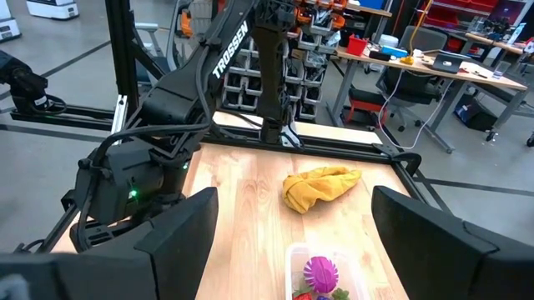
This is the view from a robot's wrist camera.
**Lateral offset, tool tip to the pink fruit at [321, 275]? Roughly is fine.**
Right 7 centimeters

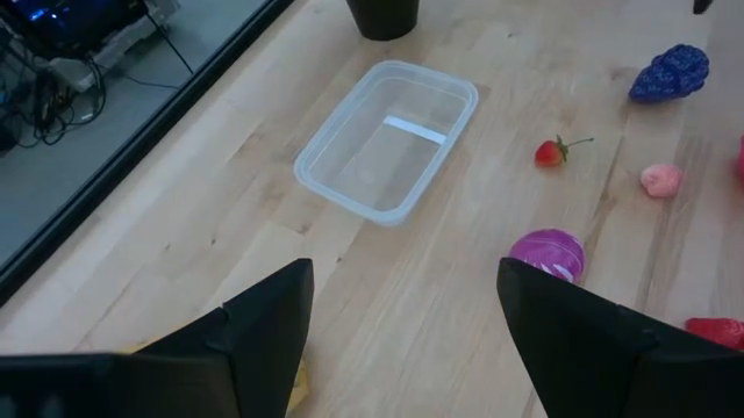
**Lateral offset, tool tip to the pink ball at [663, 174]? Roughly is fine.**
Right 24 centimeters

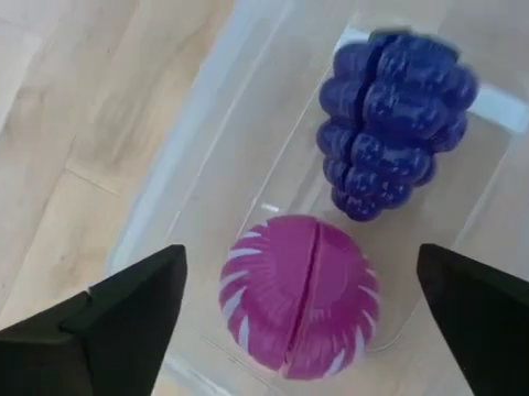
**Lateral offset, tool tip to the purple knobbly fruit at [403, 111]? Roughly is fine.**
Right 3 centimeters

